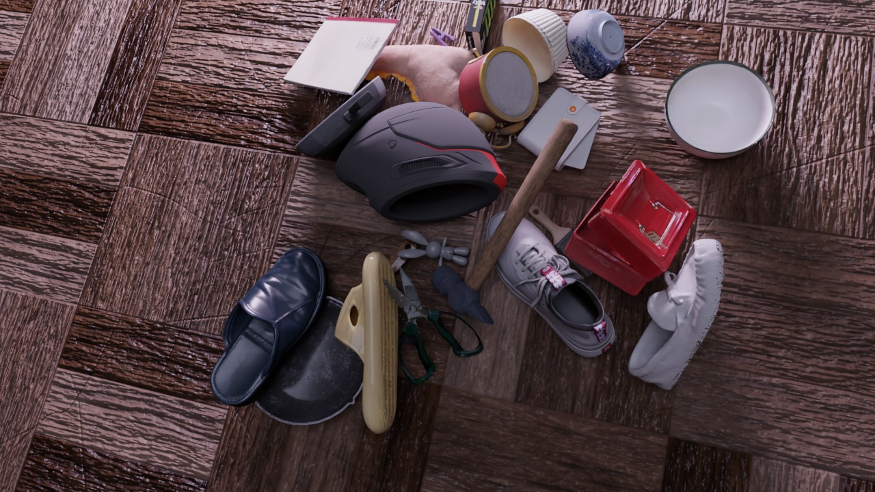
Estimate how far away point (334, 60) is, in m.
1.071
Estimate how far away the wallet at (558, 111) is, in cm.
101.1
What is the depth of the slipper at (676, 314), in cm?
83.1
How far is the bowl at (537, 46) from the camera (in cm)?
102.5
